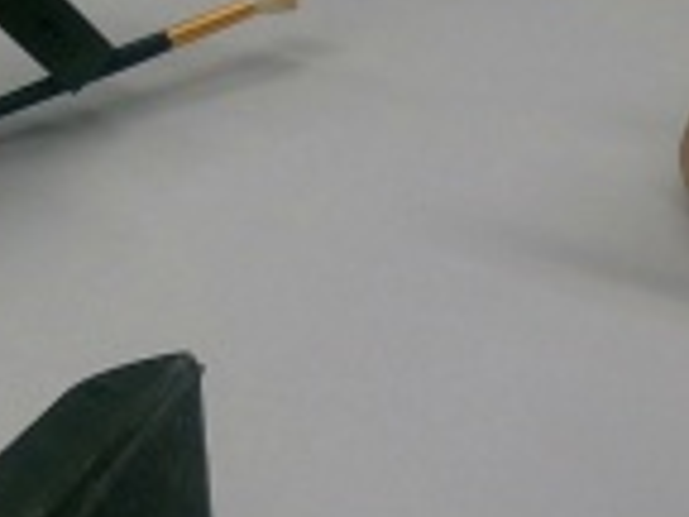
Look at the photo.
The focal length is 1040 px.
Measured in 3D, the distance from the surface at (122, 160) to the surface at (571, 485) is 0.225 m.
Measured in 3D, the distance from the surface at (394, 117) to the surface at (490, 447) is 0.179 m.
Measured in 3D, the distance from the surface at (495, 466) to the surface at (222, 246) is 0.128 m.
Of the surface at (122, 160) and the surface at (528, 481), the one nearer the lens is the surface at (528, 481).
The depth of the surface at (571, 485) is 0.199 m.
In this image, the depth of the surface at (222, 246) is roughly 0.308 m.
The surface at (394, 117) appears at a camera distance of 0.368 m.
